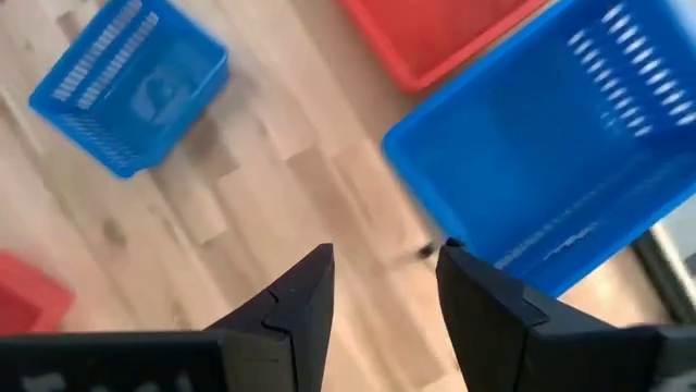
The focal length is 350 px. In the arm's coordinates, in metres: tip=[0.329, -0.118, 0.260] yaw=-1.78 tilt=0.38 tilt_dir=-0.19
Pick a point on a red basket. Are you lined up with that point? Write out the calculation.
Red basket: pixel (35, 298)
Where the gripper would land: (365, 219)
Offset right in the image ~ -0.304 m
Offset up in the image ~ -0.073 m
Image right, in the arm's axes = (cos(yaw), sin(yaw)) = (cos(-1.78), sin(-1.78)) = (-0.208, -0.978)
Image up, in the arm's axes = (-sin(yaw), cos(yaw)) = (0.978, -0.208)
Move = offset right * image right + offset up * image up = -0.304 * (-0.208, -0.978) + (-0.073) * (0.978, -0.208) = (-0.008, 0.312) m
Target = tip + move = (0.329, -0.118) + (-0.008, 0.312) = (0.321, 0.194) m
Distance to move = sqrt((-0.008)**2 + 0.312**2) = 0.312 m
Lined up (within 0.02 m)? 0.312 >= 0.02, so no
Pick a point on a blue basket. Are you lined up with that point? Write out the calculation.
Blue basket: pixel (126, 90)
Where the gripper would land: (365, 219)
Offset right in the image ~ -0.251 m
Offset up in the image ~ 0.133 m
Image right, in the arm's axes = (cos(yaw), sin(yaw)) = (cos(-1.78), sin(-1.78)) = (-0.208, -0.978)
Image up, in the arm's axes = (-sin(yaw), cos(yaw)) = (0.978, -0.208)
Move = offset right * image right + offset up * image up = -0.251 * (-0.208, -0.978) + 0.133 * (0.978, -0.208) = (0.182, 0.218) m
Target = tip + move = (0.329, -0.118) + (0.182, 0.218) = (0.511, 0.100) m
Distance to move = sqrt(0.182**2 + 0.218**2) = 0.284 m
Lined up (within 0.02 m)? 0.284 >= 0.02, so no
